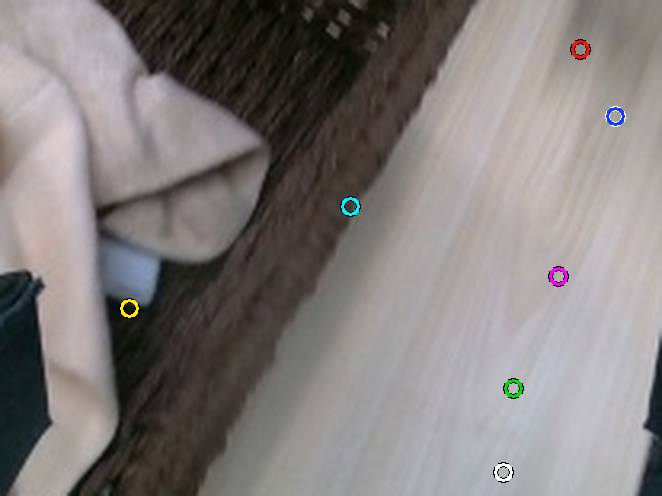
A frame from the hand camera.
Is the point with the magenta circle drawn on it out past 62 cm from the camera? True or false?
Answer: False
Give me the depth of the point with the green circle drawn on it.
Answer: About 27 cm
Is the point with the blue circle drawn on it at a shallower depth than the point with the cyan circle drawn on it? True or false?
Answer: False
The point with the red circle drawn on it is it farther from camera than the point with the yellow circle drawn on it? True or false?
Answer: True
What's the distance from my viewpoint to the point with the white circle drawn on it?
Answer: About 26 cm
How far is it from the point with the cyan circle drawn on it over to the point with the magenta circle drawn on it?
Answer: About 18 cm
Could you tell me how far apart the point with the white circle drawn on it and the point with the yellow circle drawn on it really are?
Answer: About 15 cm
